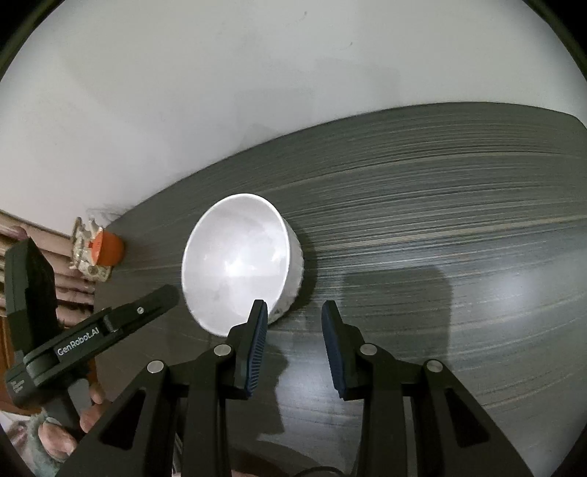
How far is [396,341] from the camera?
164 mm

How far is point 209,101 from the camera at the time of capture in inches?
8.01

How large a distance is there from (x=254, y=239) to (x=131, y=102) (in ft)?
0.778

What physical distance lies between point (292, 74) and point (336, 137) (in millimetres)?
89

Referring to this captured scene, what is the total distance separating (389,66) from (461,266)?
0.650 feet

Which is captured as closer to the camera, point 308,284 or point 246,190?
point 308,284

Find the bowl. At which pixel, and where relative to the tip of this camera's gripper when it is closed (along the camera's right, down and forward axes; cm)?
(240, 262), offset (-5.6, -2.2, 10.2)

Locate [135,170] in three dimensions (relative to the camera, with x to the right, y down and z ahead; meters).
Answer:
(-0.283, -0.141, 0.315)

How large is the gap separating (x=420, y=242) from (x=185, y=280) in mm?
227

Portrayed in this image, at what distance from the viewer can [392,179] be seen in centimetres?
19.6

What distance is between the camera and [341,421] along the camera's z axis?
0.535 ft

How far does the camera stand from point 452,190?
6.59 inches

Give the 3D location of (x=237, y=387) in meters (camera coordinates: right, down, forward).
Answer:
(-0.018, 0.046, 0.063)

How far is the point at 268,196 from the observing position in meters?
0.255

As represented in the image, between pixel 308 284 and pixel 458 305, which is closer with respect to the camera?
pixel 458 305

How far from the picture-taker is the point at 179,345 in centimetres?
27.0

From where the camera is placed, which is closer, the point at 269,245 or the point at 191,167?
the point at 269,245

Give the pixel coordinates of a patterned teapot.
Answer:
(84,253)

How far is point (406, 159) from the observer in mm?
193
